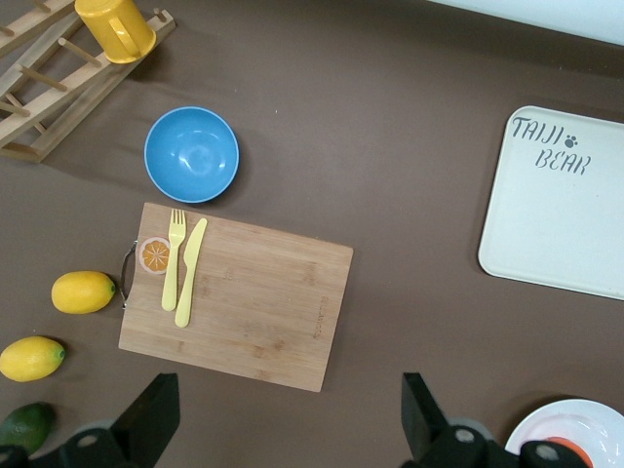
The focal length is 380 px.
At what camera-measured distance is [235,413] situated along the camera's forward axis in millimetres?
614

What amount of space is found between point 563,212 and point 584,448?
385mm

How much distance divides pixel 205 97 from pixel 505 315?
0.588 metres

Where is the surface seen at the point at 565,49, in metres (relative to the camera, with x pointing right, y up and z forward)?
(0.386, 0.292, 0.579)

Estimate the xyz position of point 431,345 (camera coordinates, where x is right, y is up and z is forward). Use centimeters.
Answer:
(18.8, -17.4, 60.9)

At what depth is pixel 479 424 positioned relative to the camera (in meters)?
0.617

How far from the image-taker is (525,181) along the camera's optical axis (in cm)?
59.1

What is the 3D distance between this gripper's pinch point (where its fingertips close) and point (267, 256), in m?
0.426

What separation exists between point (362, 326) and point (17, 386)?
0.568 metres

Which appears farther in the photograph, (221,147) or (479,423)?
(479,423)

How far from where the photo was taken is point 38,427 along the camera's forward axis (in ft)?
1.866

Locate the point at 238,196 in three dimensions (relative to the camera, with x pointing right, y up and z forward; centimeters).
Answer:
(-12.0, 6.5, 59.2)

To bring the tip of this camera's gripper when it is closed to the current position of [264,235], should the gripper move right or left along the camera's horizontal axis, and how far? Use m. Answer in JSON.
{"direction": "left", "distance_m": 0.067}

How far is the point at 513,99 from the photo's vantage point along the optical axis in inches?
22.98

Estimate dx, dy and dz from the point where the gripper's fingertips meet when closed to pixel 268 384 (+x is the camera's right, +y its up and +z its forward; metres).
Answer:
(-0.065, -0.175, 0.446)

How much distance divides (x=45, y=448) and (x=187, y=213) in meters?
0.457

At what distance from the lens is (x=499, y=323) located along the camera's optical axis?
607mm

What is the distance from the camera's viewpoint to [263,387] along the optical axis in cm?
61.1

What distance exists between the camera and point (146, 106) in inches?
22.98

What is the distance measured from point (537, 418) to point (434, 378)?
0.554 feet

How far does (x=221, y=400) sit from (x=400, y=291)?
0.339 meters

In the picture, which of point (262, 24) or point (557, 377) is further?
point (557, 377)

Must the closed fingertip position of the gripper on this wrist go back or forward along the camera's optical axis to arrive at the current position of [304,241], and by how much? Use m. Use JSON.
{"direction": "forward", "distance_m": 0.419}

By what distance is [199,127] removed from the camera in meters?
0.561
